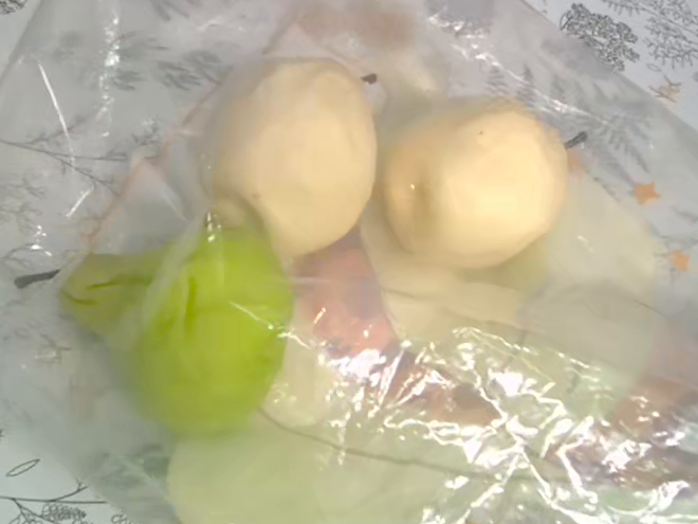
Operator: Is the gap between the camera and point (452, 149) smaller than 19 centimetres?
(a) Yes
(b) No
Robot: b
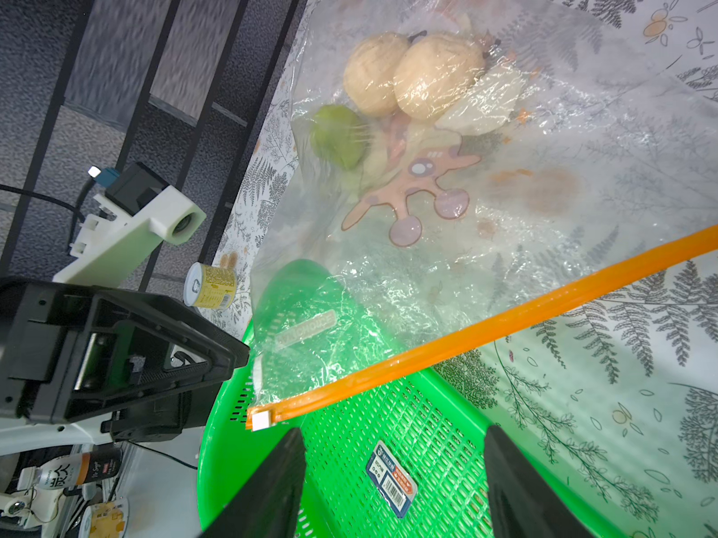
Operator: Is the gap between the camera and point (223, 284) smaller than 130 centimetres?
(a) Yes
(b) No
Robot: a
